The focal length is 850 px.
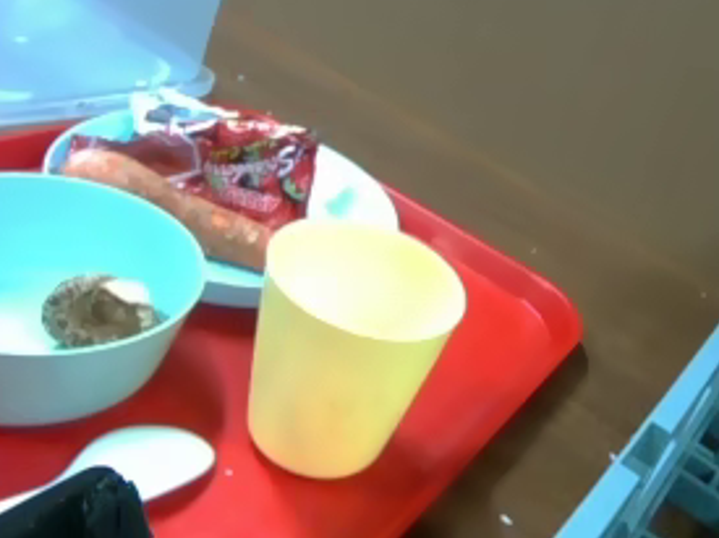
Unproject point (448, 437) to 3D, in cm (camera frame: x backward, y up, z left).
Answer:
(-39.1, -7.6, -4.2)

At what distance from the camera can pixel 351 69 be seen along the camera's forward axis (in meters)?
0.750

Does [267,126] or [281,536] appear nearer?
[281,536]

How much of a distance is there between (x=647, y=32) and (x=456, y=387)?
0.324m

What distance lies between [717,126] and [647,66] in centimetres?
6.9

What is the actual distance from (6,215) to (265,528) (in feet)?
0.569

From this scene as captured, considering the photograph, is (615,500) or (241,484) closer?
(615,500)

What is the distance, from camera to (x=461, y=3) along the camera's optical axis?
66.7cm

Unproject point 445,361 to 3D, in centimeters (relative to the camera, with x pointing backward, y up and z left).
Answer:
(-43.8, -4.7, -4.5)

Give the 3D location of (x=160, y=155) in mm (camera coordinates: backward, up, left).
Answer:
(-464, 60, 99)

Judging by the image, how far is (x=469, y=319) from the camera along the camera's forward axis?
1.555 feet

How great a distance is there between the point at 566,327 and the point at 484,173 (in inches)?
8.54

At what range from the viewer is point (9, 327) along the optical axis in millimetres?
377

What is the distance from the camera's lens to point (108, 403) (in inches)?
13.66

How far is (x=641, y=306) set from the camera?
54.4cm

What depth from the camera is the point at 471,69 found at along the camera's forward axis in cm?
67.8

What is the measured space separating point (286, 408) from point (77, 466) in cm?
7.2

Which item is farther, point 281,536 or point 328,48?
point 328,48

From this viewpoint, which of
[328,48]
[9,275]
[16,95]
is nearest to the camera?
[9,275]

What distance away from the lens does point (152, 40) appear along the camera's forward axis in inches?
22.89

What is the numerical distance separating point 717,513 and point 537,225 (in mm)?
274

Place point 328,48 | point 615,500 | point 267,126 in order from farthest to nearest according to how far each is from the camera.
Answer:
point 328,48, point 267,126, point 615,500

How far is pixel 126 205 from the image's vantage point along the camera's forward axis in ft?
1.297
